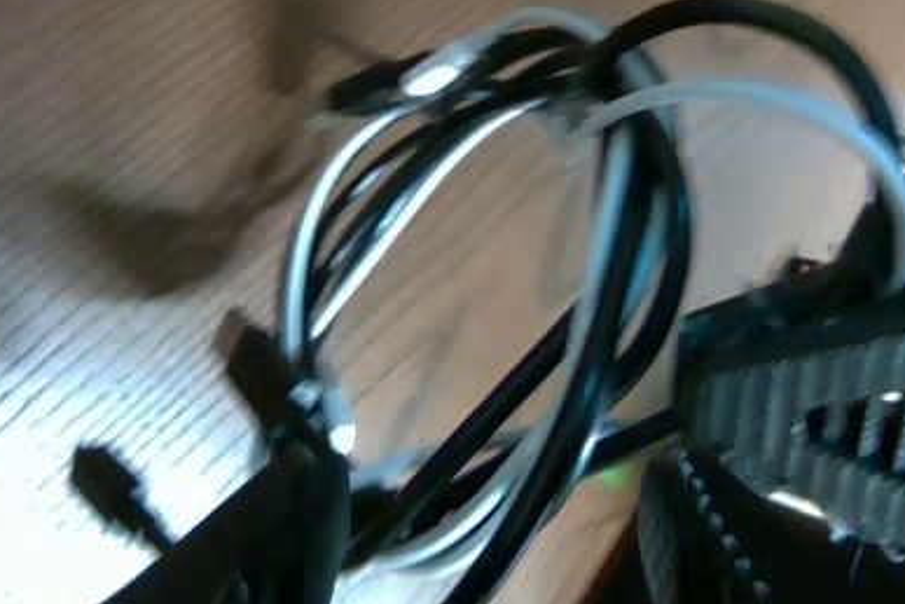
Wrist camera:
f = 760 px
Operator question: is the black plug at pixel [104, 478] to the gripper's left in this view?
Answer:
Yes.
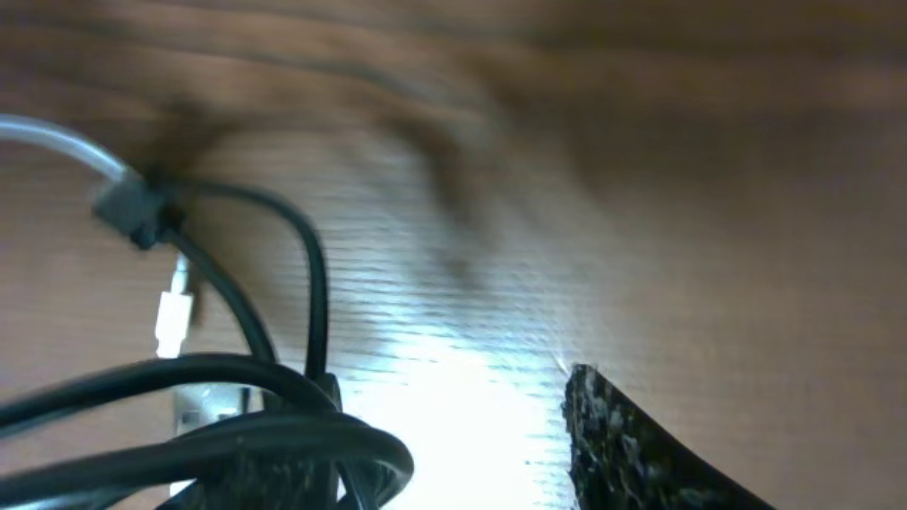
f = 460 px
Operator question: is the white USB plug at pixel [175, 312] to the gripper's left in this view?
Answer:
Yes.
